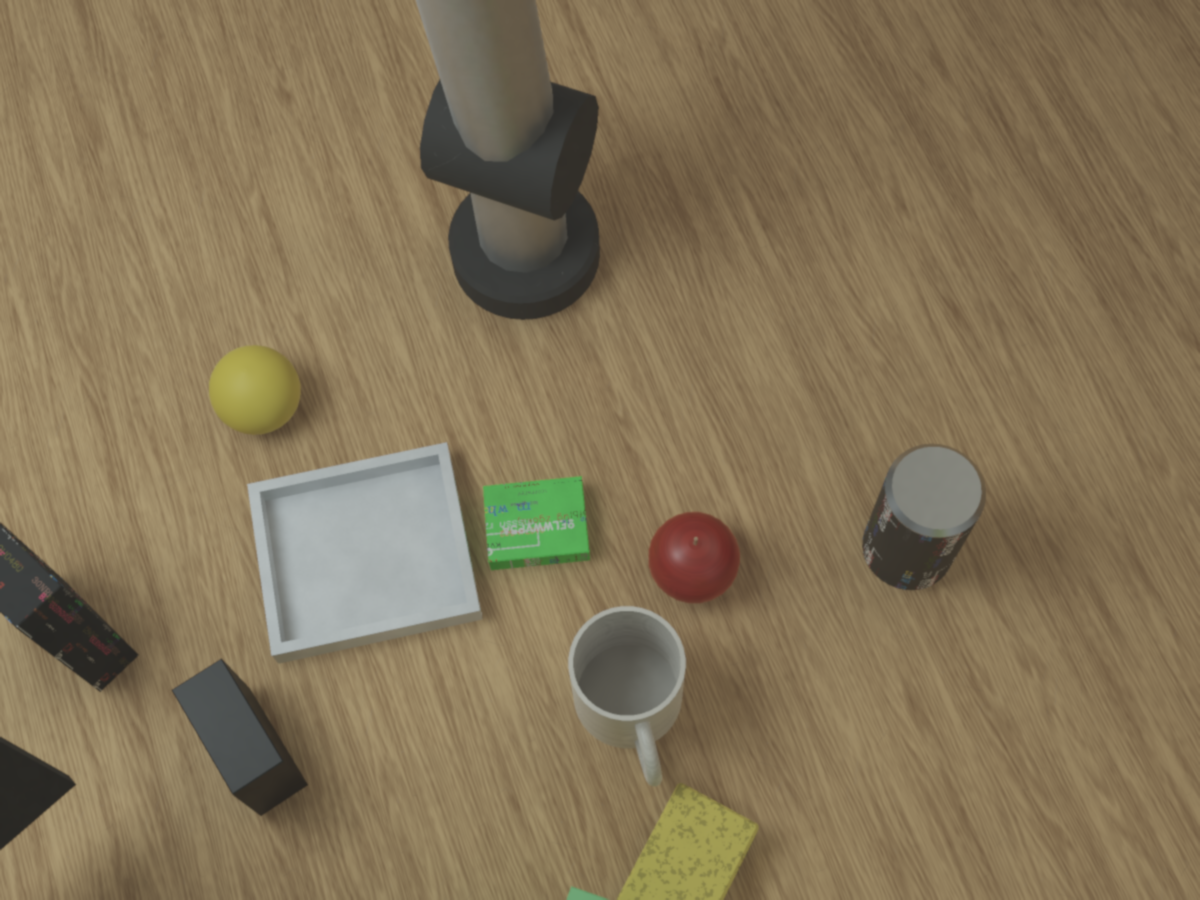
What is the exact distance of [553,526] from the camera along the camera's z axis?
44.11 inches

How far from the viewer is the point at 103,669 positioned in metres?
1.08

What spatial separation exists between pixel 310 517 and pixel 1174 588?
0.63m

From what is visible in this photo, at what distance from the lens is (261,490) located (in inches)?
44.66

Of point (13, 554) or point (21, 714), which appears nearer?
point (13, 554)

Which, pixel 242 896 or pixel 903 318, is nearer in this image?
pixel 242 896

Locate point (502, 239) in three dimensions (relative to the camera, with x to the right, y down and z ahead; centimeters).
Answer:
(-7.2, -15.5, 114.3)

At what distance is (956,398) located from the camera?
117.4 cm

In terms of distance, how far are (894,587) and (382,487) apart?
1.250 feet

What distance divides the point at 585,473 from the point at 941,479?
0.27 meters

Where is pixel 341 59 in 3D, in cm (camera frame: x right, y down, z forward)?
(-21.7, -32.8, 130.8)

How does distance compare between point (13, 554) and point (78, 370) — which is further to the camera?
point (78, 370)

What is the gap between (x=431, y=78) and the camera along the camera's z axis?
1298 mm

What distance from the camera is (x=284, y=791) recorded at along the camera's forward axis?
1.05m

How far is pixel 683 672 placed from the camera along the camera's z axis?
1.01m

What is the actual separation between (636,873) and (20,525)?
522mm

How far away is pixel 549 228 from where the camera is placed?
45.03 inches
